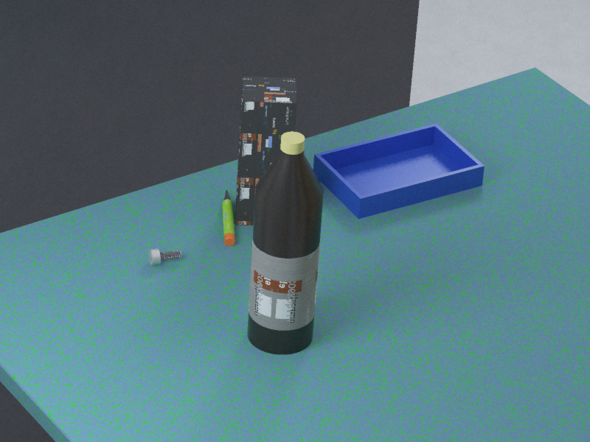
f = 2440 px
Q1. Looking at this photo, what's the depth of the box at (261, 134), in centimetres?
A1. 340 cm

Q2. What's the z-distance of the tray at (397, 170) from the camera, in centimetres?
A2. 362 cm

Q3. How far does the bottle at (285, 252) lie from the point of view of this shot, in centimetres?
A3. 314 cm

Q4. How far does the camera sit from the spot at (308, 224), in centimetres?
A4. 312 cm

